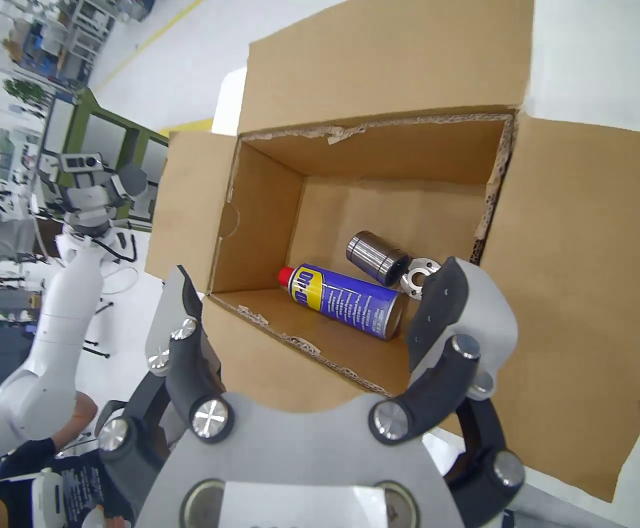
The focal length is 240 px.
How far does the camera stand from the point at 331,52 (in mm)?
229

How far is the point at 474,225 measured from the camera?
28.3cm

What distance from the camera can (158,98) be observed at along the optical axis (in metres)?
2.49

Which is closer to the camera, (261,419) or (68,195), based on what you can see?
(261,419)

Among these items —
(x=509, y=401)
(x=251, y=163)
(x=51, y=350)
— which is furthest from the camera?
(x=51, y=350)

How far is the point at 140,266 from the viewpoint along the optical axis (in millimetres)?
2233

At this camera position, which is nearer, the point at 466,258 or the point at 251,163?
the point at 466,258

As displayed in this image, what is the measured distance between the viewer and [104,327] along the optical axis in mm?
2565

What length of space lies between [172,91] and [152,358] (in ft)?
10.25

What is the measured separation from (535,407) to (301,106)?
322 millimetres

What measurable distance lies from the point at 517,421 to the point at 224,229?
13.84 inches

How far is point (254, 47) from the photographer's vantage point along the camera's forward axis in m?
0.30

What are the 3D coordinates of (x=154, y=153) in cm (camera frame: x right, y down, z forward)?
(-112.0, -73.3, 165.7)

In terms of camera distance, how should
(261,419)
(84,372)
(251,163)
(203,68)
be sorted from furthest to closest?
(84,372), (203,68), (251,163), (261,419)

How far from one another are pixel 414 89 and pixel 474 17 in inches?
2.51

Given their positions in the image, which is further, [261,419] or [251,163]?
[251,163]

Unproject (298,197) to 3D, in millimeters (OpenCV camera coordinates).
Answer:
(-25, -105, 426)

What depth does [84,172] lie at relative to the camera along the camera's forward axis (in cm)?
39.9

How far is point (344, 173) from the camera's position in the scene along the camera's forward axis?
0.37m

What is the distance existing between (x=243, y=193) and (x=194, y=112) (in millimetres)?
2257

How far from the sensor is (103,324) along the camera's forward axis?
259.1 cm

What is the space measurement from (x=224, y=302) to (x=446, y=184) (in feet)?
1.09

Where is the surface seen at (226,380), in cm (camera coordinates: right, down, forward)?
(-10.5, 15.3, 29.0)
